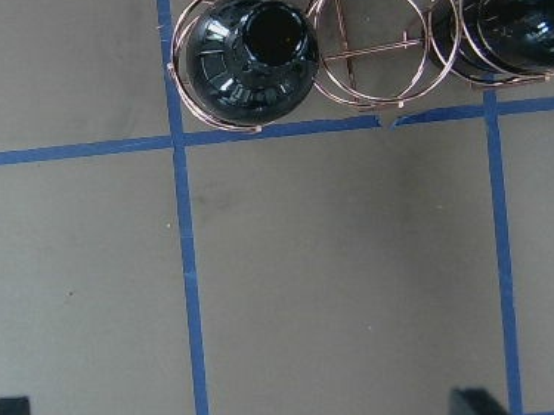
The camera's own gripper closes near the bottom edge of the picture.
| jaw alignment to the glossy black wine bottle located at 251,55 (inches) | right 0.5, up 3.4 |
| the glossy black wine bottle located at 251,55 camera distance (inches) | 10.5 |
